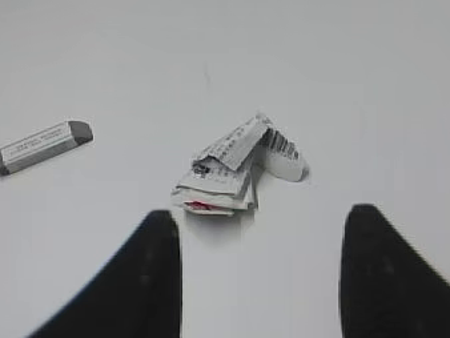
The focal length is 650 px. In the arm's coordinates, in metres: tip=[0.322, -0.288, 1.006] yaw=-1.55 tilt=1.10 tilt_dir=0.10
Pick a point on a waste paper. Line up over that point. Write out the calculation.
Waste paper: pixel (233, 168)
Going straight down, the gripper lands: below the picture
Gap right in the picture ≈ -0.039 m
Gap up in the picture ≈ 0.145 m
Picture right, in the arm's axes = (cos(yaw), sin(yaw)) = (cos(-1.55), sin(-1.55)) = (0.021, -1.000)
Picture up, in the arm's axes = (-sin(yaw), cos(yaw)) = (1.000, 0.021)
Move = gap right * picture right + gap up * picture up = -0.039 * (0.021, -1.000) + 0.145 * (1.000, 0.021) = (0.144, 0.042) m
New position = tip + move = (0.322, -0.288) + (0.144, 0.042) = (0.466, -0.246) m
Distance to move = sqrt(0.144^2 + 0.042^2) = 0.150 m
Lined up already (within 0.02 m)? 0.150 >= 0.02, so no
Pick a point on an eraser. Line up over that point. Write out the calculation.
Eraser: pixel (41, 147)
Going straight down, the gripper lands: below the picture
Gap right in the picture ≈ -0.156 m
Gap up in the picture ≈ 0.178 m
Picture right, in the arm's axes = (cos(yaw), sin(yaw)) = (cos(-1.55), sin(-1.55)) = (0.021, -1.000)
Picture up, in the arm's axes = (-sin(yaw), cos(yaw)) = (1.000, 0.021)
Move = gap right * picture right + gap up * picture up = -0.156 * (0.021, -1.000) + 0.178 * (1.000, 0.021) = (0.175, 0.160) m
New position = tip + move = (0.322, -0.288) + (0.175, 0.160) = (0.497, -0.128) m
Distance to move = sqrt(0.175^2 + 0.160^2) = 0.237 m
Lined up already (within 0.02 m)? 0.237 >= 0.02, so no
